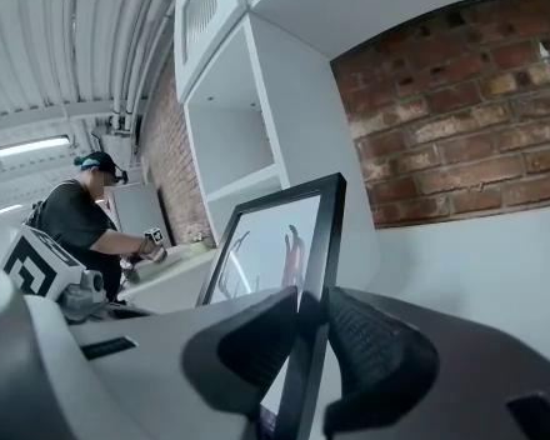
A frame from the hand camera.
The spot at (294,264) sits 13.0cm from the camera.
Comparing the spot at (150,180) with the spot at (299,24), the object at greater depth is the spot at (150,180).
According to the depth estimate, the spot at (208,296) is 17.8cm from the camera.
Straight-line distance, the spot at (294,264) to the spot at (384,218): 41.3cm.
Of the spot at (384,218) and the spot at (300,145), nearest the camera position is the spot at (300,145).
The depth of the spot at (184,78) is 35.5cm.
